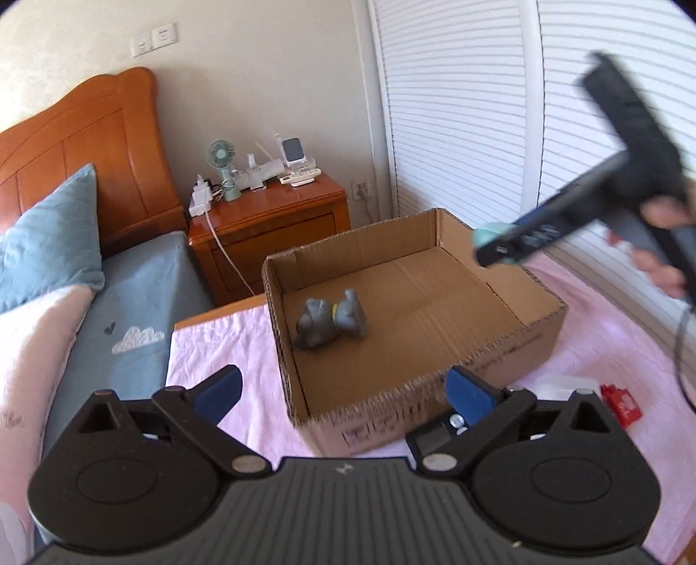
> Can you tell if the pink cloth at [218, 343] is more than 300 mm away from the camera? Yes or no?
Yes
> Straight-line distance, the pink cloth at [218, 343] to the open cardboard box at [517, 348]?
338 mm
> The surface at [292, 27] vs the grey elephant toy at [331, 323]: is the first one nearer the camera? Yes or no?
No
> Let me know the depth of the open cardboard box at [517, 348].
238 mm
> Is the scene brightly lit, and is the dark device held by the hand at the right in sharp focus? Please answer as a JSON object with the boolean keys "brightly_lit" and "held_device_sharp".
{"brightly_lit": true, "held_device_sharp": false}
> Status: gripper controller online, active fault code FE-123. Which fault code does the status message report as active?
FE-123
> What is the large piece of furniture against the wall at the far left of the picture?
It is a bed with a curved wooden headboard.
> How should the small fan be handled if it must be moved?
It should be gripped gently by its stand or base, keeping clear of the fan head and any nearby cables.
